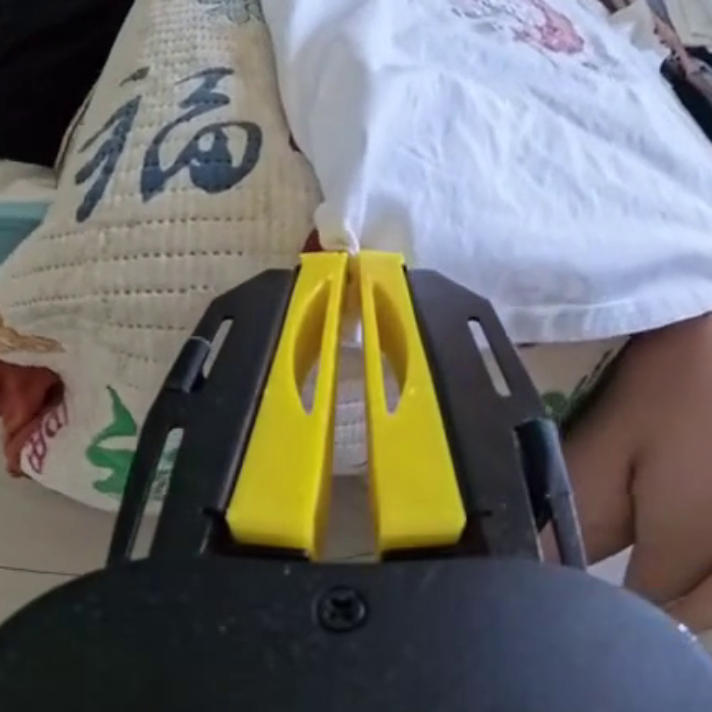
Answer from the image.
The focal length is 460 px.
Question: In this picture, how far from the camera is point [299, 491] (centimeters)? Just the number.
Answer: 7.2

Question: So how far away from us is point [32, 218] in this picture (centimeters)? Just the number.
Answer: 33.6

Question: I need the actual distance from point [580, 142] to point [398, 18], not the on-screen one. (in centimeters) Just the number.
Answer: 15.3

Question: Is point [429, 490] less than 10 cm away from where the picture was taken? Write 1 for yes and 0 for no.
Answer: 1

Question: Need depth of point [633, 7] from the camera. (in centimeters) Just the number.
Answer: 57.0

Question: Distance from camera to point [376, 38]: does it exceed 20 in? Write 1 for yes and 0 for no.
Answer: 0

